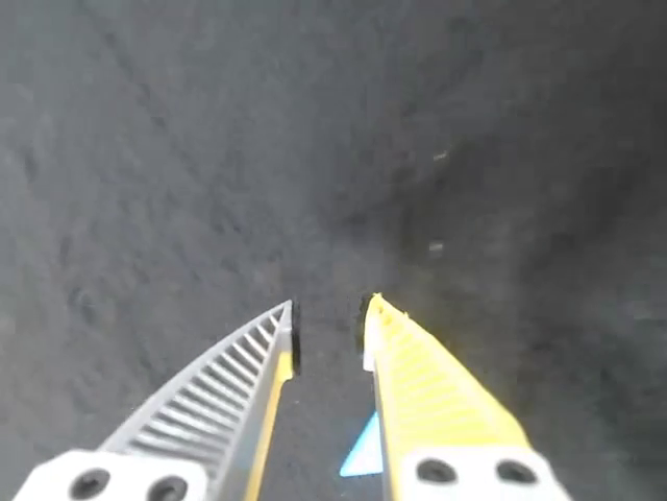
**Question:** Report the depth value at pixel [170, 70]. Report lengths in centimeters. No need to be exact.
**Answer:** Its depth is about 15 centimeters.

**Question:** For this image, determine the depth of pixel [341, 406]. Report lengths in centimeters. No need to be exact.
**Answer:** It's 16 centimeters away.

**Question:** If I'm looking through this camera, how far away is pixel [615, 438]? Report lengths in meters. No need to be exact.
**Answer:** 0.13 meters from the camera.

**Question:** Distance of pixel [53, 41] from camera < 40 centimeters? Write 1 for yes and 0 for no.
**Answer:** 1

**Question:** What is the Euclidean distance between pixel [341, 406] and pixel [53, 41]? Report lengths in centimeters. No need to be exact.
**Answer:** Around 16 centimeters, point to point.

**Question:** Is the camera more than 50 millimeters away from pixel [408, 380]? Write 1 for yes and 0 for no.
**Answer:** 1

